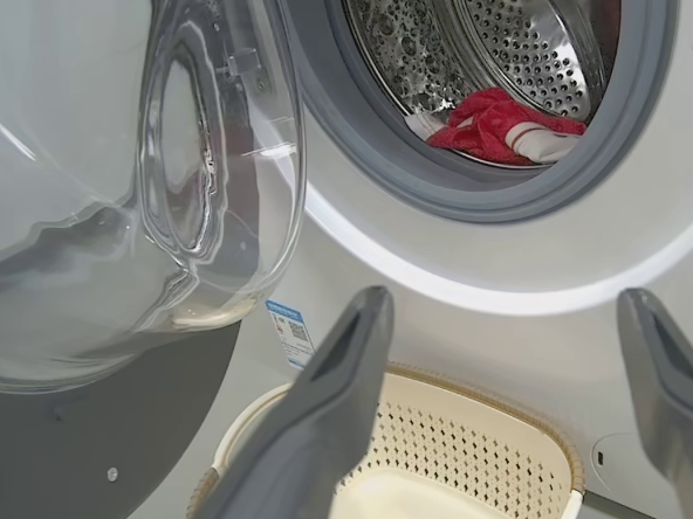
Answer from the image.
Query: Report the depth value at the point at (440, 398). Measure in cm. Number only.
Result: 53.1
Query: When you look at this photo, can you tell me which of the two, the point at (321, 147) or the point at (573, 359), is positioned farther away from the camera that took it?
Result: point at (321, 147)
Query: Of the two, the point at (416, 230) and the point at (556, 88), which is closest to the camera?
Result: point at (416, 230)
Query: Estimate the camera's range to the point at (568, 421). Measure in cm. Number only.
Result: 47.3
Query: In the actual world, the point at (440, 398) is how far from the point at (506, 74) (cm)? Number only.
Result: 47.5
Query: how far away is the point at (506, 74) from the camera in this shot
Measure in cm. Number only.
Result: 77.7
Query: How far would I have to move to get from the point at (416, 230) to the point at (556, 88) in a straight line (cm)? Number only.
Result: 36.8
